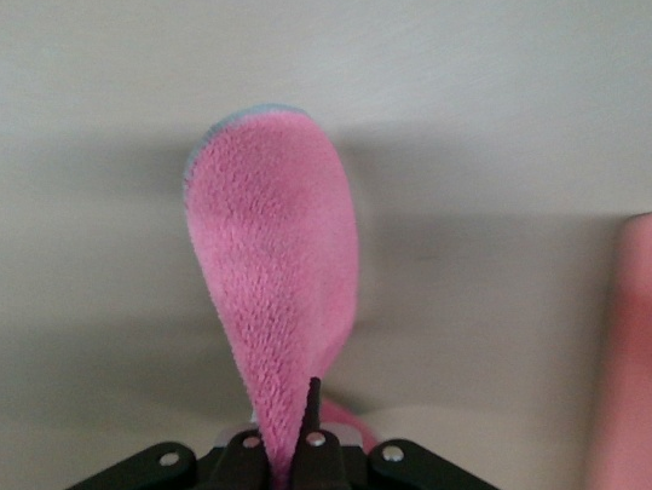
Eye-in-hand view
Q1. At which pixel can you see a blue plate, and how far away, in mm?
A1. I can't see the blue plate here.

